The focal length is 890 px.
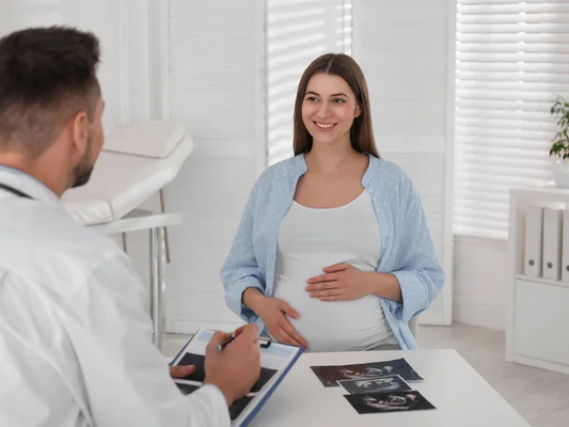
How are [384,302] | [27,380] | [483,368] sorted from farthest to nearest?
[483,368], [384,302], [27,380]

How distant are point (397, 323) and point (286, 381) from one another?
1.81ft

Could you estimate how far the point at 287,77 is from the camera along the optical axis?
14.0 ft

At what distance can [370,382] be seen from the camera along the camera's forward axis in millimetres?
1714

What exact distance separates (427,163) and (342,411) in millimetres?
2872

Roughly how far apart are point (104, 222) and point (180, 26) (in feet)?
4.21

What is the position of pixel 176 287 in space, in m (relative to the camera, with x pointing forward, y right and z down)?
(4.39, -0.53, 0.36)

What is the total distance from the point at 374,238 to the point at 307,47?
2.23 m

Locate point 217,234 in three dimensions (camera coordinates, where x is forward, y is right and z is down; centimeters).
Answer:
(433, -33, 10)

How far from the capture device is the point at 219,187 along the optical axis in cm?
430

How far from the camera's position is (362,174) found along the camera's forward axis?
7.53ft

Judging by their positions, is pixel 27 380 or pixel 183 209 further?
pixel 183 209

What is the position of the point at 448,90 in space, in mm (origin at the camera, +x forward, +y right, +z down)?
(4274, 787, -591)

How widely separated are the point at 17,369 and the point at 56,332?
6cm

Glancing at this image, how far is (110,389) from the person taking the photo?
1.10 metres

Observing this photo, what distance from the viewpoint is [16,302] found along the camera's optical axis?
1066 mm

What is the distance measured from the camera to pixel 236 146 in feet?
14.0

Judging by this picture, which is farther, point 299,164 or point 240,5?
point 240,5

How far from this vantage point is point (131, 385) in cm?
111

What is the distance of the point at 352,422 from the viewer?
1.53 m

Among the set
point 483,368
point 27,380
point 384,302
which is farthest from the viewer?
point 483,368

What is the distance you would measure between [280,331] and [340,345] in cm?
15
